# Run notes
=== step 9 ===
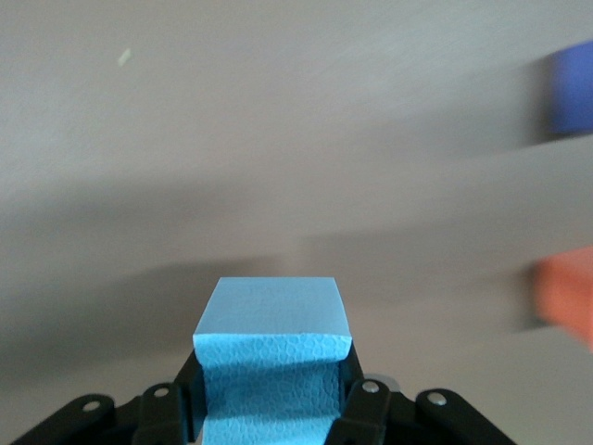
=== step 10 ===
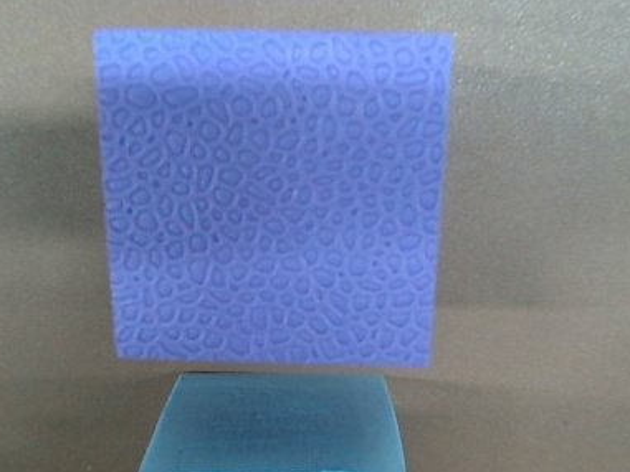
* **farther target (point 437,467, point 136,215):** point 437,467
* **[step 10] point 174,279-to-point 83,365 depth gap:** 2.6 inches
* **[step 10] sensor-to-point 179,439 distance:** 5.5 inches
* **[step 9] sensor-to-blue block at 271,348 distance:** 5.1 inches
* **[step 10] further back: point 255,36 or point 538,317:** point 538,317
